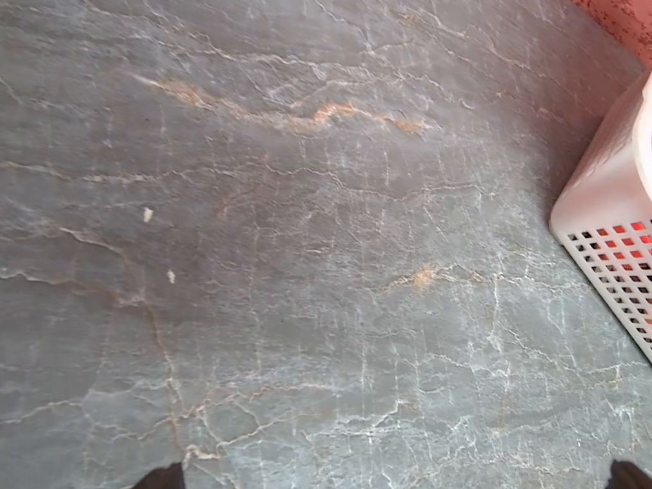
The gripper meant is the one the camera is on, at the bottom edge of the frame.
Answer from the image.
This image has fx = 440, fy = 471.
The gripper's remaining advance to be level with the white perforated basket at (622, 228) is 0.199 metres.
The off-center distance of the white perforated basket from the gripper centerline is 0.154 metres right.
